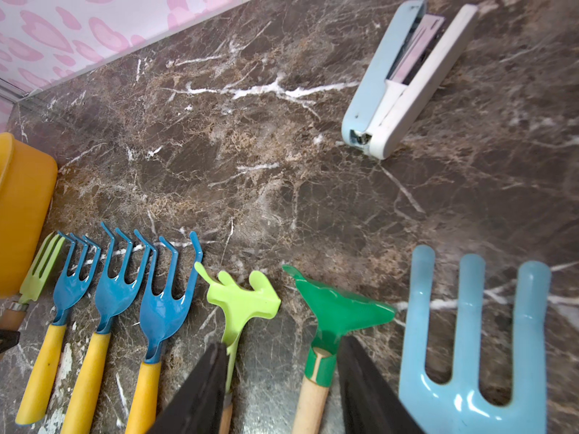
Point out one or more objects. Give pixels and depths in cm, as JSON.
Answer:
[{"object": "box", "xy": [2, 218], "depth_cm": 31.5}, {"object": "rake", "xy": [42, 267], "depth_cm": 32.7}]

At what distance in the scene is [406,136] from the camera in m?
0.190

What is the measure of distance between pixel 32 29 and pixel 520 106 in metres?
0.695

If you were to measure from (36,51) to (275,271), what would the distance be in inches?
25.44

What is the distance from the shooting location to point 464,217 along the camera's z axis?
6.52 inches

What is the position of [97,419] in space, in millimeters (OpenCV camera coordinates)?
(-205, 202, 247)

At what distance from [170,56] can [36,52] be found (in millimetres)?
365

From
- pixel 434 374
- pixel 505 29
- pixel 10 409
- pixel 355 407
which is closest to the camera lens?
pixel 355 407

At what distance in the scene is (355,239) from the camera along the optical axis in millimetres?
188

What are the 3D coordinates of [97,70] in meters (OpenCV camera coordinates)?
(-0.345, -0.244, 0.416)

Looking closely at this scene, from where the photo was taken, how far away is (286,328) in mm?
193

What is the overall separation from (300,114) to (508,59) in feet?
0.495

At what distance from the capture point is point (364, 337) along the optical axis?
17.2 centimetres

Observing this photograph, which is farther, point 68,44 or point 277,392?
point 68,44

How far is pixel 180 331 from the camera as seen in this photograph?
231mm

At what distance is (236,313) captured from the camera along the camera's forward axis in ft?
0.680

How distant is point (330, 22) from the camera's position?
241mm

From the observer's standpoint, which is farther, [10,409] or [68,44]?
[68,44]
